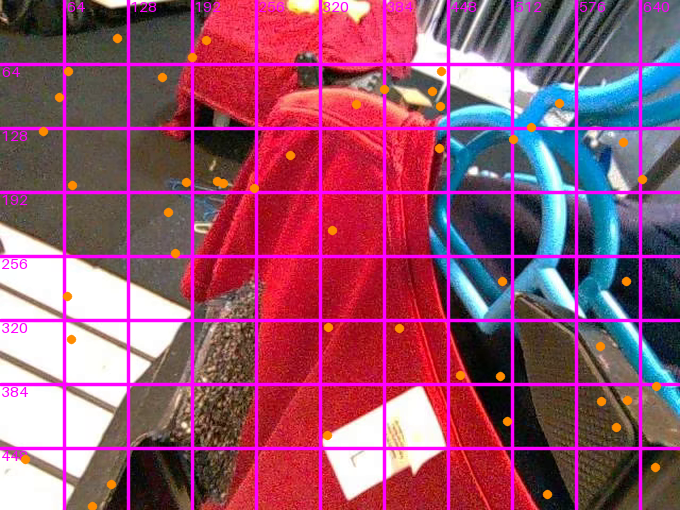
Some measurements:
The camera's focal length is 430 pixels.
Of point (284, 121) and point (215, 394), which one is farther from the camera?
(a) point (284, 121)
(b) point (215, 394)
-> (a) point (284, 121)
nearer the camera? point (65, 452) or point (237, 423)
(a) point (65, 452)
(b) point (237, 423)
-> (b) point (237, 423)
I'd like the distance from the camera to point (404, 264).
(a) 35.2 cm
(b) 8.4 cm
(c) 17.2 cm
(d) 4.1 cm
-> (c) 17.2 cm
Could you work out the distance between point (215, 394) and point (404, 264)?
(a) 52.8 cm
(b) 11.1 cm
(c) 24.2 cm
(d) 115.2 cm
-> (b) 11.1 cm
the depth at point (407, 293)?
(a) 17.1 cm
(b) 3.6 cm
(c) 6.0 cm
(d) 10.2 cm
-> (a) 17.1 cm
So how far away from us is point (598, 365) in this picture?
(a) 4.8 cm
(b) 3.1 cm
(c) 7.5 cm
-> (c) 7.5 cm
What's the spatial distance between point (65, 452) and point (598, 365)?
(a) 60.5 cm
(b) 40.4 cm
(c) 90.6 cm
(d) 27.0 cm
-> (c) 90.6 cm
